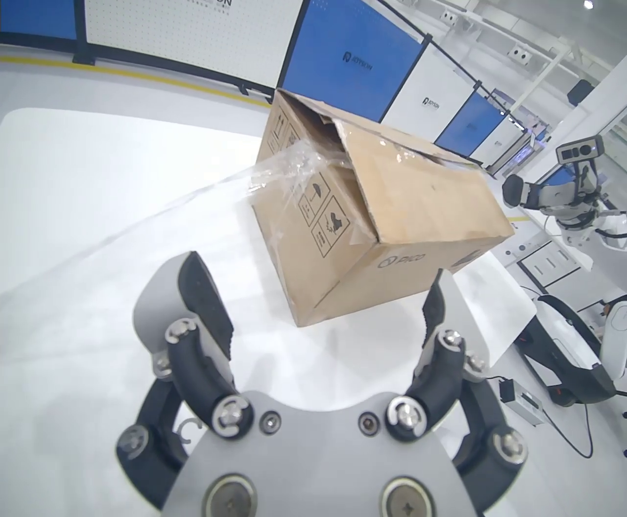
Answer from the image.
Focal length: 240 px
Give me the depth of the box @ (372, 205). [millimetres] Approx. 178 millimetres
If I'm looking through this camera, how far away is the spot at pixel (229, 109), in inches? Approx. 74.7 inches
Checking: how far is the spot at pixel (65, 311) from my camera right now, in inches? Approx. 7.6 inches
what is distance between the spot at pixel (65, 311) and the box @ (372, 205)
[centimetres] Approx. 27.9 centimetres
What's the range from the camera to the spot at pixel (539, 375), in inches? Approx. 58.0 inches
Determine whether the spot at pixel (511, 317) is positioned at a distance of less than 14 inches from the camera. No
